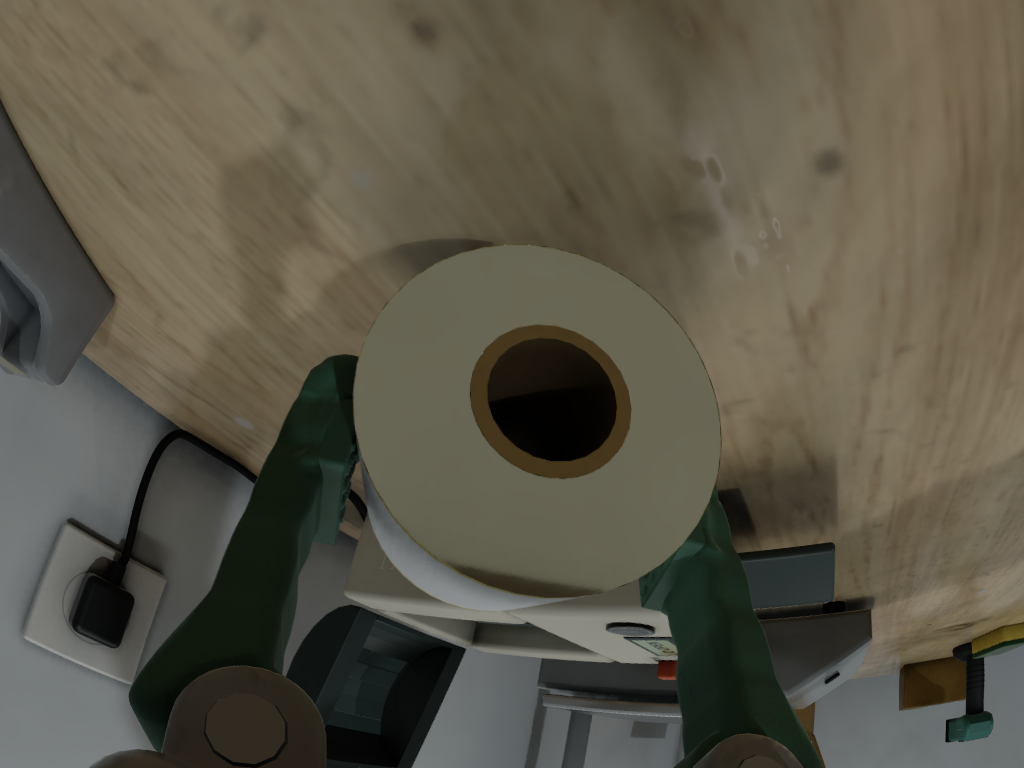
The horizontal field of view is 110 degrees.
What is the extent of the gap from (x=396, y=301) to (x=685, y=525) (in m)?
0.068

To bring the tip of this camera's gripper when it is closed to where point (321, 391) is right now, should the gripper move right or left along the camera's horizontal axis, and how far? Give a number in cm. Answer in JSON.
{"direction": "left", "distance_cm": 4.1}

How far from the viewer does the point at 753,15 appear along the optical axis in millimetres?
85

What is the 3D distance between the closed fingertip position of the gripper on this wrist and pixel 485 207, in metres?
0.067

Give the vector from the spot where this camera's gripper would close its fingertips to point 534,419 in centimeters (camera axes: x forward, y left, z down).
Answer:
(0.0, -0.6, -0.8)

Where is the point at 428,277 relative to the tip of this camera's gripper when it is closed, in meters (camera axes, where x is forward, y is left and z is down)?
(-0.032, 0.016, -0.038)

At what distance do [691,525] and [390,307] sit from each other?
69mm

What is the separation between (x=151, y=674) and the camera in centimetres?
4.6

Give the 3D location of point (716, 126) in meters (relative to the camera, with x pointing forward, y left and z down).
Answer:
(0.109, -0.048, -0.061)

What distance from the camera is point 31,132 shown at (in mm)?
130

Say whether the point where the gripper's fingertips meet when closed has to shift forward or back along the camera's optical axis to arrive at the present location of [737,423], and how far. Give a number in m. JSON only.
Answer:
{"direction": "forward", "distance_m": 0.068}

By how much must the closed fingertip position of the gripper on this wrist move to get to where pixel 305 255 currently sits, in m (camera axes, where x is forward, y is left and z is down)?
(0.035, 0.070, -0.061)

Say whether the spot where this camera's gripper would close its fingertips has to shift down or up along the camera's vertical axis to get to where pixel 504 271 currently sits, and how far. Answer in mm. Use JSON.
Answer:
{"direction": "up", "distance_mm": 40}

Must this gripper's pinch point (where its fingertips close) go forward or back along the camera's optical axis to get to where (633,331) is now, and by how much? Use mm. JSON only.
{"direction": "back", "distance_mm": 26}

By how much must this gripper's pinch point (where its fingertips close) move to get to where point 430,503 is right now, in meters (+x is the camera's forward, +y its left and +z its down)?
(-0.051, 0.012, 0.002)

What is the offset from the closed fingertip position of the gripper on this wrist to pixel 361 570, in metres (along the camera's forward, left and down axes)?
(0.149, 0.085, 0.089)

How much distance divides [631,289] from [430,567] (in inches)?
2.80

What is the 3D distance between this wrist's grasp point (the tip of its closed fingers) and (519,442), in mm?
15

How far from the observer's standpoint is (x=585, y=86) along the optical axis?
10.8 cm

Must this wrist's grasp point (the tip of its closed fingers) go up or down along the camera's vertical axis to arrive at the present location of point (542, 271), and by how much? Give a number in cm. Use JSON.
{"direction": "up", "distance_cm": 4.1}
